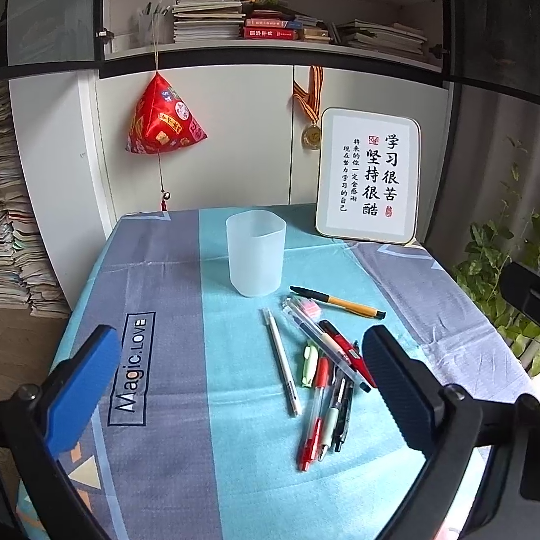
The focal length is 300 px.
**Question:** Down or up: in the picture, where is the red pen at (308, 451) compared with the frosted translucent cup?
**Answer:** down

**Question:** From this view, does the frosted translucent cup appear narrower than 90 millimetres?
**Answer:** yes

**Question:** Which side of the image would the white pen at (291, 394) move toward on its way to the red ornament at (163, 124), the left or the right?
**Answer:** left

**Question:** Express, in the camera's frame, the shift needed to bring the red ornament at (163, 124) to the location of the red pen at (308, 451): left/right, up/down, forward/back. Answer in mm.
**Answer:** right by 232 millimetres, then down by 436 millimetres, then back by 389 millimetres

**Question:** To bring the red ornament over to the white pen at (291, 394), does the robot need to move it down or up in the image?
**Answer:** down

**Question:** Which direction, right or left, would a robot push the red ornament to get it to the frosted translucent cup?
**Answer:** right

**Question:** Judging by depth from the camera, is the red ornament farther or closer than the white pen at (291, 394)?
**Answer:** farther

